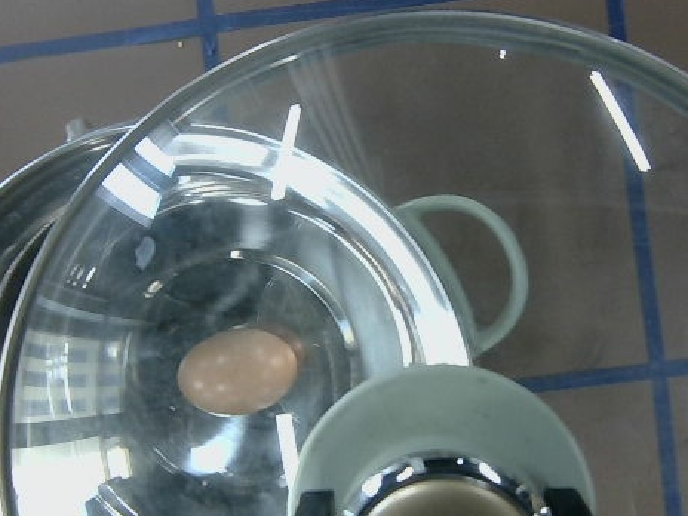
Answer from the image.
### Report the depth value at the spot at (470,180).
About 0.406 m from the camera.

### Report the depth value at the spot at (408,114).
About 0.406 m from the camera.

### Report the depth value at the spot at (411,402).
About 0.159 m from the camera.

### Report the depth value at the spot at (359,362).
About 0.290 m from the camera.

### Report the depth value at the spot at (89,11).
About 0.426 m from the camera.

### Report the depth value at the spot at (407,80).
About 0.405 m from the camera.

